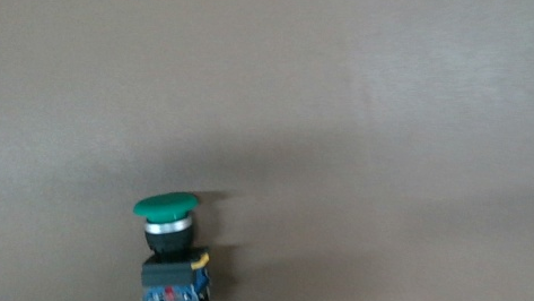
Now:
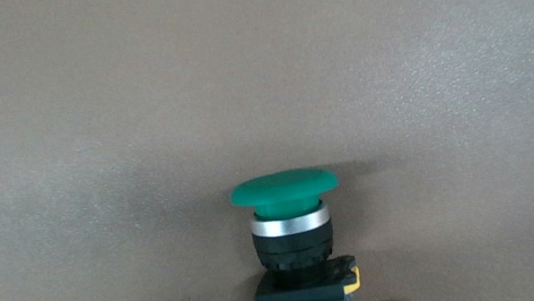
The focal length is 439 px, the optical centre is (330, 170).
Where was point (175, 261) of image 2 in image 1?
[106, 239]
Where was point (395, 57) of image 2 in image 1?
[244, 132]
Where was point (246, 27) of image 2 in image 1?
[157, 105]
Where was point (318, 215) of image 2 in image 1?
[184, 222]
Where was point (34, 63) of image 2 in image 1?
[28, 112]
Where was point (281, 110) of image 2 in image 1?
[175, 156]
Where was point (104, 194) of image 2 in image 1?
[66, 195]
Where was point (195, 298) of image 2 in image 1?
[117, 262]
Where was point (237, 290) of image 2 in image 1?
[142, 259]
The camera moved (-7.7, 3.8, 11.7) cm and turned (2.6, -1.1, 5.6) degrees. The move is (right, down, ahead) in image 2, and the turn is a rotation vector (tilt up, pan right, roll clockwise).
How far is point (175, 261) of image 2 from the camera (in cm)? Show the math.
Same point in image 1: (106, 239)
Lens distortion: small
Without the rotation = (106, 239) rotated by (-2.6, 1.1, -5.6) degrees = (123, 280)
Disparity in x = 123 - 175 = -52 px
Pixels from centre = 123 - 330 = -207 px
Depth = (focal length × move right - pixels from centre × move ahead) / disparity = (439 × (-7.7) - (-207) × 11.7) / (-52) = (-3380.3 - (-2421.9)) / (-52) = -958.4 / (-52) = 18.4 cm
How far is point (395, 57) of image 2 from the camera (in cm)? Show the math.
Same point in image 1: (244, 132)
Lens distortion: small
Without the rotation = (244, 132) rotated by (-2.6, 1.1, -5.6) degrees = (251, 160)
Disparity in x = 251 - 395 = -144 px
Pixels from centre = 251 - 330 = -79 px
Depth = (focal length × move right - pixels from centre × move ahead) / disparity = (439 × (-7.7) - (-79) × 11.7) / (-144) = (-3380.3 - (-924.3)) / (-144) = -2456 / (-144) = 17.1 cm
